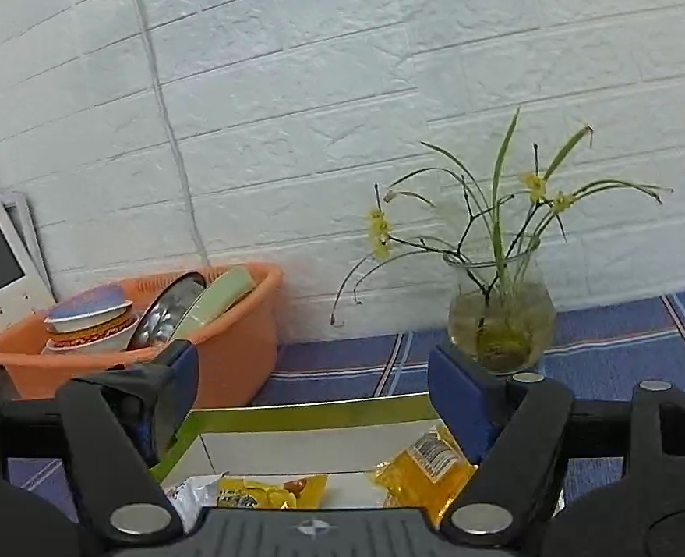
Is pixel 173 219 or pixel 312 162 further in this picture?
pixel 173 219

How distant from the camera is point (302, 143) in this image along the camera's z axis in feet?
2.181

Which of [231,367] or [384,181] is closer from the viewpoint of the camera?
[231,367]

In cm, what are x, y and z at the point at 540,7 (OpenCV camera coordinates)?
(21.4, -28.1, 54.1)

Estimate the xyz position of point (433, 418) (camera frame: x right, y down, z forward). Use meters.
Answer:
(0.067, 0.104, 0.418)

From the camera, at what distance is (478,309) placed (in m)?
0.565

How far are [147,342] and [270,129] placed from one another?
11.73 inches

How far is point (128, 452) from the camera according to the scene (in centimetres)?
7.2

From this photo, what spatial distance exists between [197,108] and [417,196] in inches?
11.85

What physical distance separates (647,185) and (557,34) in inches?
7.56

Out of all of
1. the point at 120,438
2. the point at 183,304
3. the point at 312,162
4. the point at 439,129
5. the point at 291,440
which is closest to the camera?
the point at 120,438

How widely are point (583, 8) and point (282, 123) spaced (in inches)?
14.54

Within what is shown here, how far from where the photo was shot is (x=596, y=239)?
60.9 centimetres

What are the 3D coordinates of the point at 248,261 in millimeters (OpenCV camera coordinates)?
(-121, -21, 738)

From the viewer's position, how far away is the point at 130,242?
781mm

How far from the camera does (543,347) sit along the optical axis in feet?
1.785

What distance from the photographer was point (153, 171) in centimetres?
73.3

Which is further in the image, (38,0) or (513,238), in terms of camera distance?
(38,0)

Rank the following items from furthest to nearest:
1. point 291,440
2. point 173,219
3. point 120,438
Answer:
1. point 173,219
2. point 291,440
3. point 120,438

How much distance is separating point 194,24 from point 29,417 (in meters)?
0.670

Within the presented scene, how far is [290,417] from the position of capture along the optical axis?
447 mm

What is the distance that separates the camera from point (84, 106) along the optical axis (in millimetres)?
727

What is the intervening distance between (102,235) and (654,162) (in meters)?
0.731
